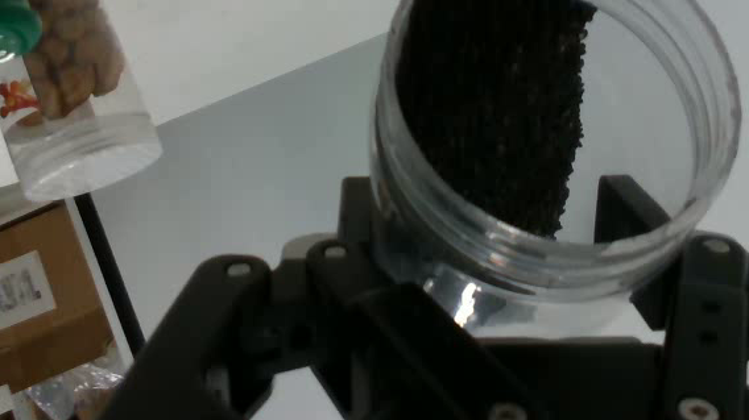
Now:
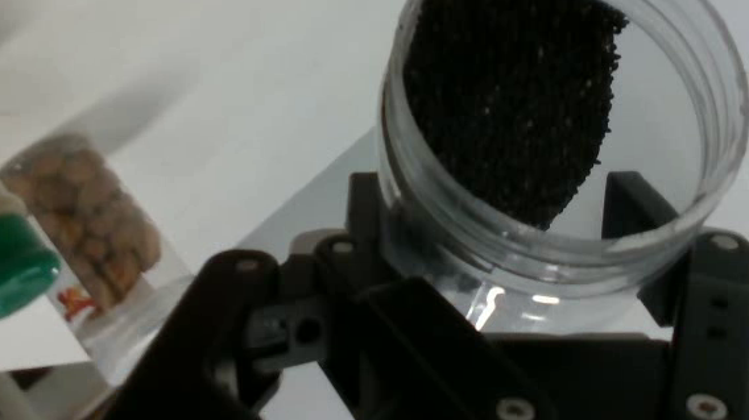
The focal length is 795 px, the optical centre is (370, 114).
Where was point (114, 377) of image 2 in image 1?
[36, 188]
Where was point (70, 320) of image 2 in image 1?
[5, 116]
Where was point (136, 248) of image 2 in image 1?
[98, 66]
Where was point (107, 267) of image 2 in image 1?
[62, 75]
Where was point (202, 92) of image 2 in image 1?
out of view
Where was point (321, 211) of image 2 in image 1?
[254, 121]
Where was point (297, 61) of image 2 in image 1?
out of view
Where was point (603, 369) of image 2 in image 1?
on the gripper
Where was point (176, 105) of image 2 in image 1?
out of view
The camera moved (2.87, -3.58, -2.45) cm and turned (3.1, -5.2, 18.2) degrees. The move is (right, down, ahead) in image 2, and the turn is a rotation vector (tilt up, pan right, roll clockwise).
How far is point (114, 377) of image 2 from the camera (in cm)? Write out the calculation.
In image 1: (36, 188)
Lens distortion: small
Without the rotation = (36, 188) rotated by (-3.1, 5.2, -18.2) degrees = (159, 316)
Shift in y = 316 − 377 = -61 px
Pixels from centre = 316 − 114 = 202 px
Depth = (focal length × move down − pixels from centre × move ahead) / shift = (795 × (-3.58) − 202 × (-2.45)) / (-61) = (-2846.1 − (-494.9)) / (-61) = -2351.2 / (-61) = 38.5 cm
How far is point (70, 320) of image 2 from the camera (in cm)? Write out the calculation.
In image 1: (5, 116)
Lens distortion: small
Without the rotation = (5, 116) rotated by (-3.1, 5.2, -18.2) degrees = (111, 257)
Shift in y = 257 − 320 = -63 px
Pixels from centre = 257 − 114 = 143 px
Depth = (focal length × move down − pixels from centre × move ahead) / shift = (795 × (-3.58) − 143 × (-2.45)) / (-63) = (-2846.1 − (-350.35)) / (-63) = -2495.75 / (-63) = 39.6 cm
